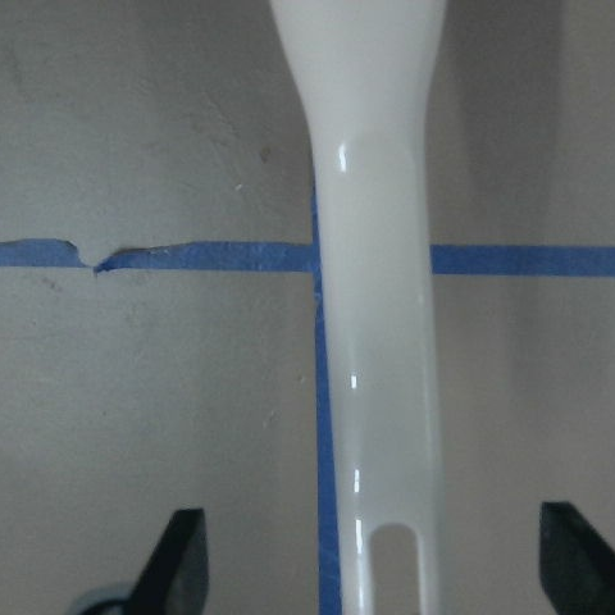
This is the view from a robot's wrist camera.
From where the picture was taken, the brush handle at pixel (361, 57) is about 11.7 centimeters away.
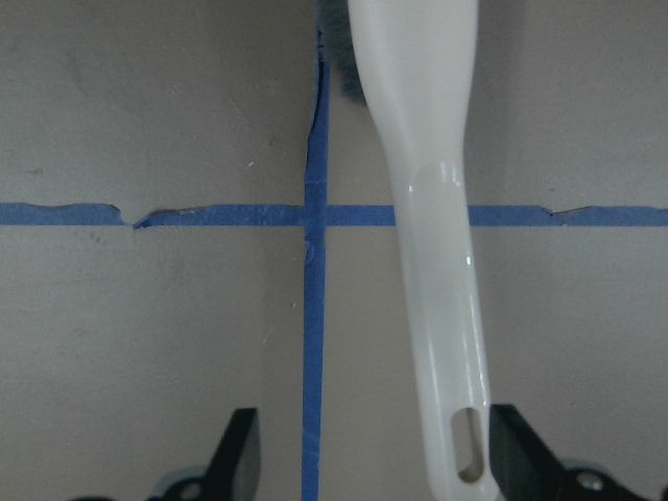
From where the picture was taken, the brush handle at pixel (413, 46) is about 17.9 centimeters away.
